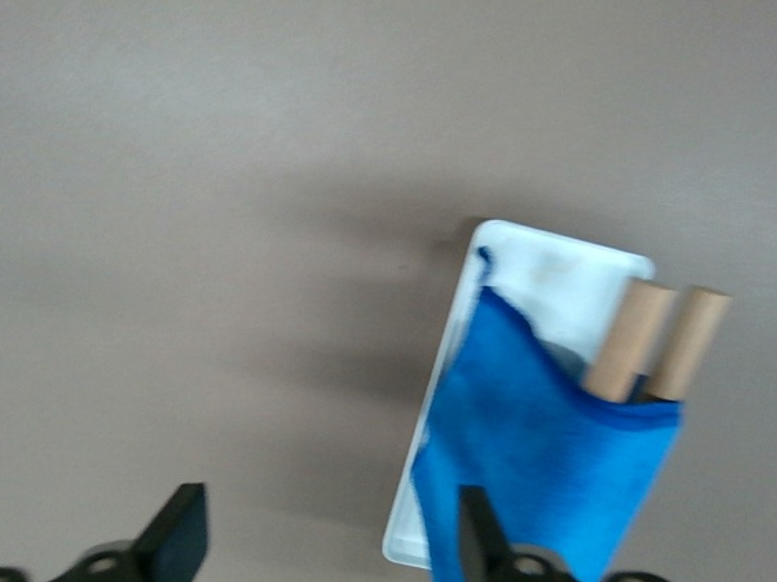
Vertically, in the tool's frame, how far is it from the tool tip's line to the cloth at (567, 460), in millimeters? Roughly is fine. Answer: Up 5 mm.
How far must the end effector move forward until its tips are level with the cloth at (567, 460), in millimeters? Roughly is fine. Answer: 45 mm.
Say whether the cloth at (567, 460) is left of the gripper. (yes/no) Answer: No.
